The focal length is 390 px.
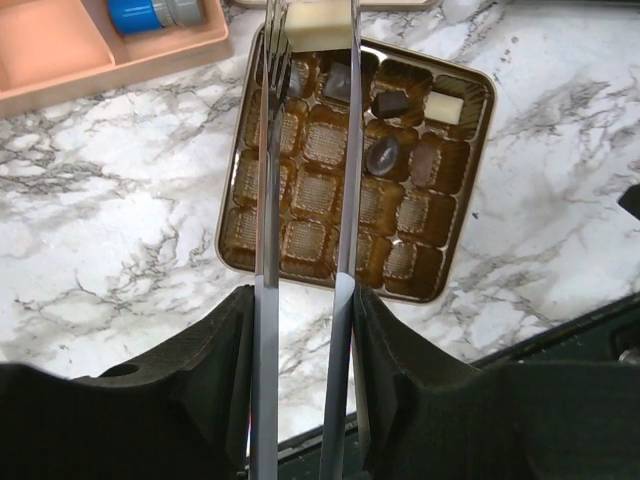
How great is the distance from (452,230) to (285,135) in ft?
0.514

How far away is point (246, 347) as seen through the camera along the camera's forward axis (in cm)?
11.2

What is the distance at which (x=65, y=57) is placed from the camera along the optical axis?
11.23 inches

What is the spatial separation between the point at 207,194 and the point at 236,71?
0.104 meters

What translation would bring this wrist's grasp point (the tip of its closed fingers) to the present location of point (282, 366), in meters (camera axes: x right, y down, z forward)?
(-0.032, 0.095, 0.219)

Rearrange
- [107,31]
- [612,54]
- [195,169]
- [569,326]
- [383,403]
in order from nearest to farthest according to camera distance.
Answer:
1. [383,403]
2. [107,31]
3. [195,169]
4. [612,54]
5. [569,326]

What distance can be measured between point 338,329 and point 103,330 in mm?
299

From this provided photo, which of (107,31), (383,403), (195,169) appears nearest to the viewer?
(383,403)

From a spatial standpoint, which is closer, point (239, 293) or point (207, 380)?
point (207, 380)

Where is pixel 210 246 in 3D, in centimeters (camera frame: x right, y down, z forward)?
(-9.9, 0.1, 34.3)

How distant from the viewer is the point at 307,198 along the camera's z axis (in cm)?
34.0

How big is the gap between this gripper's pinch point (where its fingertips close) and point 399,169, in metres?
0.209

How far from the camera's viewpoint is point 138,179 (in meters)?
0.327

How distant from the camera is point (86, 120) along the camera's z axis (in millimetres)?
315

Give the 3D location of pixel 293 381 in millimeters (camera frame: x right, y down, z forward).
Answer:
(-28, 130, 372)

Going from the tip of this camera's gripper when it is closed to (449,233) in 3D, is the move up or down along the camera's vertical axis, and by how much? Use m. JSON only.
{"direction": "up", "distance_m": 0.028}

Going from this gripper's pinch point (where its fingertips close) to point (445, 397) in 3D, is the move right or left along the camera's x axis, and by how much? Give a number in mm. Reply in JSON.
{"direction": "right", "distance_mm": 20}

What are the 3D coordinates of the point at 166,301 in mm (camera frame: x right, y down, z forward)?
(-139, 50, 346)

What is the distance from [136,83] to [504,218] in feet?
1.127

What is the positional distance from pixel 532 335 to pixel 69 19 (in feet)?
1.585

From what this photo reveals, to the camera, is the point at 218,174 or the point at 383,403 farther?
the point at 218,174

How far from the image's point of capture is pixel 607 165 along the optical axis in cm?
37.1

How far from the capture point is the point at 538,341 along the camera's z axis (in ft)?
1.296

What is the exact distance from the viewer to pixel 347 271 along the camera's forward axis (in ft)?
0.426

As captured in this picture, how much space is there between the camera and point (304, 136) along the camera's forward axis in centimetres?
32.9

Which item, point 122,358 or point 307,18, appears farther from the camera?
point 122,358

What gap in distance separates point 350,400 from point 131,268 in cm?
23.7
